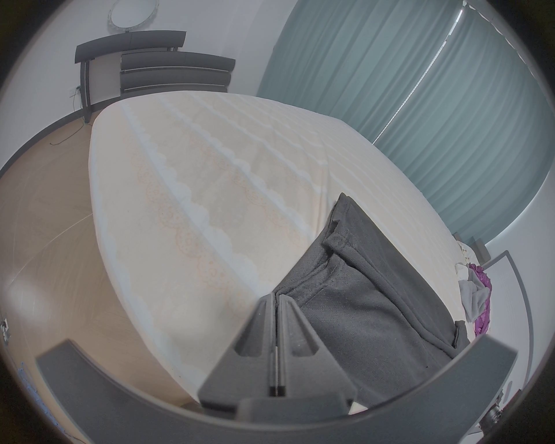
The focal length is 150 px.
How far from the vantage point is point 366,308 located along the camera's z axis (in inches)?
4.33

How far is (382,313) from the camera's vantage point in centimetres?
11.3

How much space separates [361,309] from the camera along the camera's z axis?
108 millimetres

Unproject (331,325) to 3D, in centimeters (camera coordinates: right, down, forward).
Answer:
(4.0, 7.5, 9.1)

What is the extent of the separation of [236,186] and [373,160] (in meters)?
0.637

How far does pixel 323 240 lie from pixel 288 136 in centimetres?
25.0

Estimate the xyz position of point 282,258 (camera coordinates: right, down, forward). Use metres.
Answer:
(0.004, 0.030, 0.123)

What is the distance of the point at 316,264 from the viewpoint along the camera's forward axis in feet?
0.398

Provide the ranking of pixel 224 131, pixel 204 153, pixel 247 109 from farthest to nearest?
pixel 247 109 → pixel 224 131 → pixel 204 153

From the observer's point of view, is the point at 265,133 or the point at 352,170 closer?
the point at 265,133

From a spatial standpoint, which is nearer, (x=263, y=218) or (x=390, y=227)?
(x=263, y=218)

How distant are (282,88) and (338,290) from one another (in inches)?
86.14

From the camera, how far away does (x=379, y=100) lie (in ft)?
3.198

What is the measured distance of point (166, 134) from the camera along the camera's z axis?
149 mm

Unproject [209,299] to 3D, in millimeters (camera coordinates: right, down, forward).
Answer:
(-42, 48, 82)

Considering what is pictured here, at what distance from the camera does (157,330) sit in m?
0.062

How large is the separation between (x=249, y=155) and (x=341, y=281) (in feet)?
0.593

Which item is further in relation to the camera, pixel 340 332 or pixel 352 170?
pixel 352 170

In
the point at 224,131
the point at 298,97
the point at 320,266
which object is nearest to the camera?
the point at 320,266

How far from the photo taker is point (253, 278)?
10.2cm

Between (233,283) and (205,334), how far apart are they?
0.037 metres

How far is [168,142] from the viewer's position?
0.142 meters

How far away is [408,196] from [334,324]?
67.3 cm
